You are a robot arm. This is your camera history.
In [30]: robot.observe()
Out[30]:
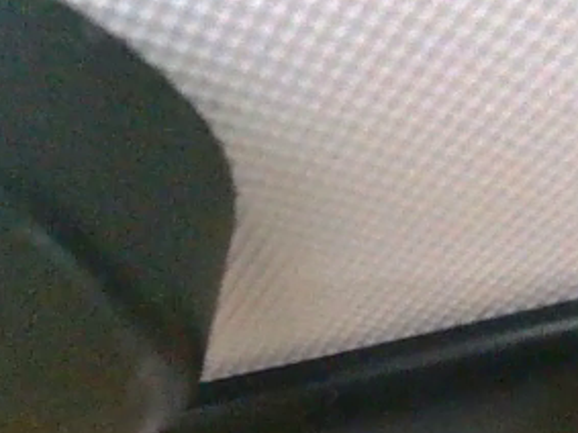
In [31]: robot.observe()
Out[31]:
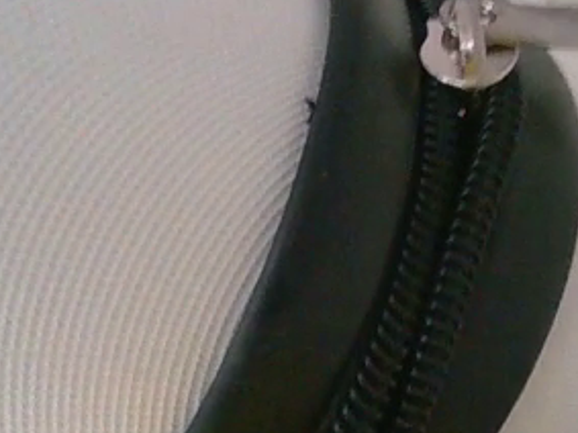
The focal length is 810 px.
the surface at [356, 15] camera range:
9.4 cm.
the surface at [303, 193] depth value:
8.7 cm.
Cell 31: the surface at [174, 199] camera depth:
8.6 cm.
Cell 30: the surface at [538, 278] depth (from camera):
6.6 cm.
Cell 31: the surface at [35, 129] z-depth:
8.4 cm.
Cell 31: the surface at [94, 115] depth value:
8.6 cm.
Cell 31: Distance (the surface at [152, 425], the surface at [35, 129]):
3.2 cm.
